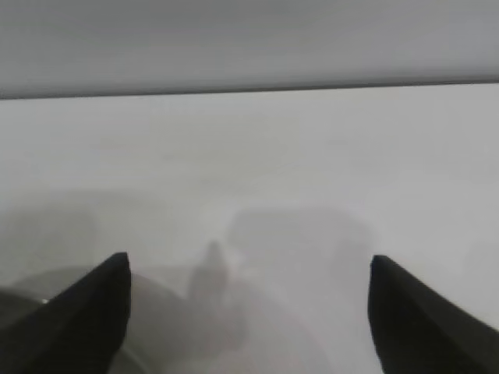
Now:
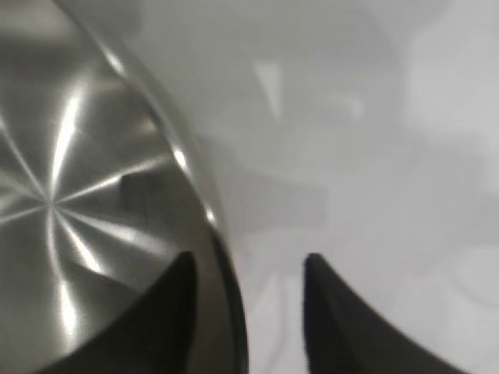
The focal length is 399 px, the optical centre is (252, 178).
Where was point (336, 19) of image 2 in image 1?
[279, 199]
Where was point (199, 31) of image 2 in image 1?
[191, 206]
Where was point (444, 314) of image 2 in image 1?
out of view
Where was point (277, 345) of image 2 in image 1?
out of view
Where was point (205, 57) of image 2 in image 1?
[195, 222]
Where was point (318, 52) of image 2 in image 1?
[270, 218]
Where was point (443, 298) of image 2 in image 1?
out of view
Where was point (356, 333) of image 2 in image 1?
on the gripper
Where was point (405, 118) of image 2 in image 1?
[330, 260]
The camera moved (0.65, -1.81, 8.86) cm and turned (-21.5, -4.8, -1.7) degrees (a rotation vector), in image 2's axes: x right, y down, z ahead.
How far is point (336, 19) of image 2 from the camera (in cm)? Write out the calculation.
Same point in image 1: (279, 199)
Lens distortion: small
With the camera's turn undone = (279, 199) rotated by (21.5, 4.8, 1.7) degrees = (317, 45)
Shift in y = 45 − 19 = 26 px
Pixels from centre = 45 − 178 = -133 px
Depth = (focal length × move down − pixels from centre × move ahead) / shift = (399 × (-1.81) − (-133) × 8.86) / 26 = (-722.19 − (-1178.38)) / 26 = 456.19 / 26 = 17.5 cm
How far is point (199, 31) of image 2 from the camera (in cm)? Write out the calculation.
Same point in image 1: (191, 206)
Lens distortion: small
With the camera's turn undone = (191, 206) rotated by (21.5, 4.8, 1.7) degrees = (225, 51)
Shift in x = 225 − 199 = 26 px
Pixels from centre = 225 − 252 = -27 px
Depth = (focal length × move right − pixels from centre × move ahead) / shift = (399 × 0.65 − (-27) × 8.86) / 26 = (259.35 − (-239.22)) / 26 = 498.57 / 26 = 19.2 cm
